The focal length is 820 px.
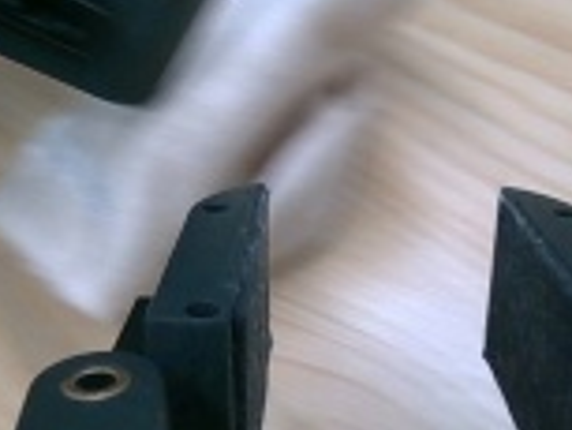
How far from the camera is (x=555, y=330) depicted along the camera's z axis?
8.1 centimetres

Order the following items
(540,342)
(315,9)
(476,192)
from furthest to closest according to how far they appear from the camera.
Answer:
(476,192) > (315,9) > (540,342)

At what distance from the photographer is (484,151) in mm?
177

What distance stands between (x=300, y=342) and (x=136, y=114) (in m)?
0.052

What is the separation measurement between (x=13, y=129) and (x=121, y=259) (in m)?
0.071

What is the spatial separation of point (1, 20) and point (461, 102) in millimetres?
103

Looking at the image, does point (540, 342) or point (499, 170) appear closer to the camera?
point (540, 342)

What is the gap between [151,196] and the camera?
143 mm

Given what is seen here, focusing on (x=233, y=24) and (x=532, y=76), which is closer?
(x=233, y=24)

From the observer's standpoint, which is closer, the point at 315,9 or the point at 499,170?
the point at 315,9

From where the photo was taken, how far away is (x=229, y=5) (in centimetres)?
15.4

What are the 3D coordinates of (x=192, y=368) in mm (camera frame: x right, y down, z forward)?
(-8, 13, 71)

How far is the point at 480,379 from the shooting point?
0.145 metres

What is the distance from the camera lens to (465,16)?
0.204m

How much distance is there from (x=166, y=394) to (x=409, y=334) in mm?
87

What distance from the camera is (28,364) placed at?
15.8 centimetres

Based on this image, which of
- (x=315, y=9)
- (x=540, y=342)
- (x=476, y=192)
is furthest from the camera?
(x=476, y=192)

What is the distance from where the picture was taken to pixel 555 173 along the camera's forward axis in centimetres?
17.1

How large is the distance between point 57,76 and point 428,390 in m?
0.083

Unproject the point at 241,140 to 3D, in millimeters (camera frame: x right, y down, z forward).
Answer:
(-8, -13, 148)

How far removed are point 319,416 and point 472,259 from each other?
0.044 metres

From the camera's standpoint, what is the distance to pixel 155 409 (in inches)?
2.48

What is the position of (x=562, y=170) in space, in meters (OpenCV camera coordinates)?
(0.059, -0.010, 0.172)
